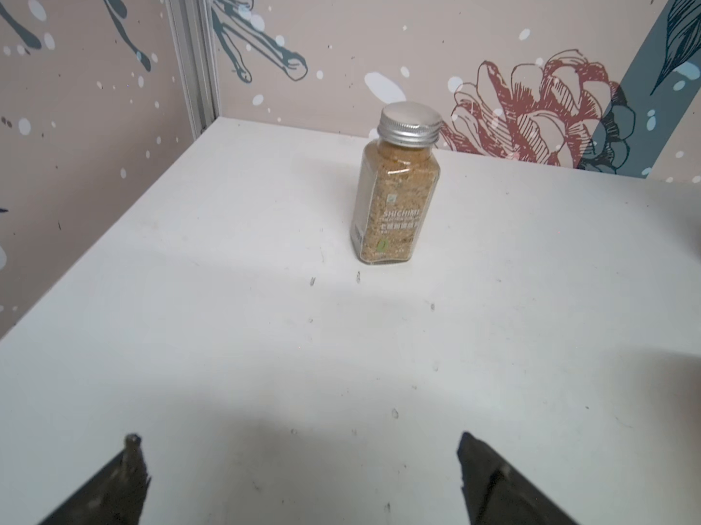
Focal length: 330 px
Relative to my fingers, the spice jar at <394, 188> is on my right.
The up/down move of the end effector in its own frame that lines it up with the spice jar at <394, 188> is 3 centimetres up.
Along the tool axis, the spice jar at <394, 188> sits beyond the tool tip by 17 centimetres.
